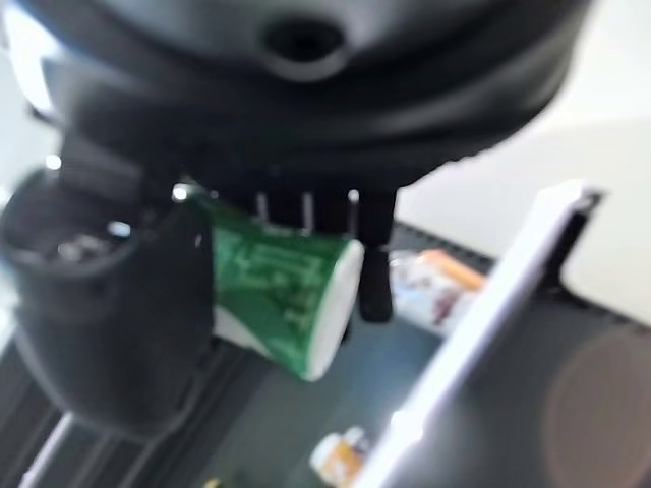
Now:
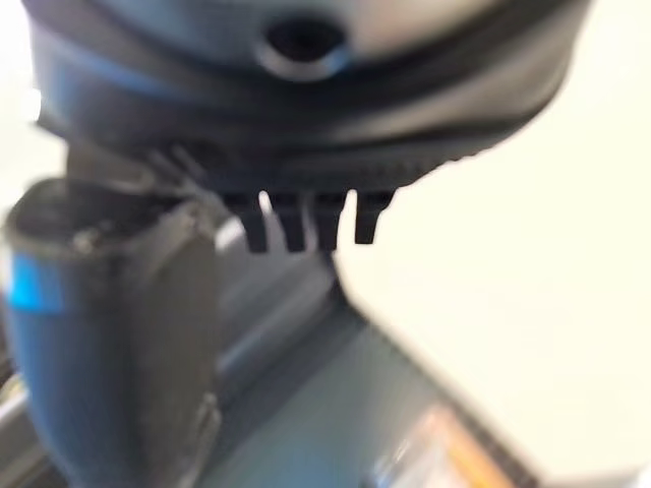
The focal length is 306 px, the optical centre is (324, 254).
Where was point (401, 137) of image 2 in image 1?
on the gripper
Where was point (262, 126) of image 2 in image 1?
on the gripper
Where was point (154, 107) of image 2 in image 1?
on the gripper
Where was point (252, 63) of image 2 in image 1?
on the gripper
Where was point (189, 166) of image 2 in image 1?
on the gripper
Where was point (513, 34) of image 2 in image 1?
on the gripper
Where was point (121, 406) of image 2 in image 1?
on the gripper
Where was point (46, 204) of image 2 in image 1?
on the gripper
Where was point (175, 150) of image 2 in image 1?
on the gripper
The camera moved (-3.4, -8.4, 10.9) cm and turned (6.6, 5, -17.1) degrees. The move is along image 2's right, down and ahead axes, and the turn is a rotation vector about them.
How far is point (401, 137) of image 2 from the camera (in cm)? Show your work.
Match in image 1: it moves with the camera, so can't triangulate
Depth by eye ≈ 5.7 cm
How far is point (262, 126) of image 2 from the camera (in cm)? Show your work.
Match in image 1: it moves with the camera, so can't triangulate
Depth by eye ≈ 5.1 cm
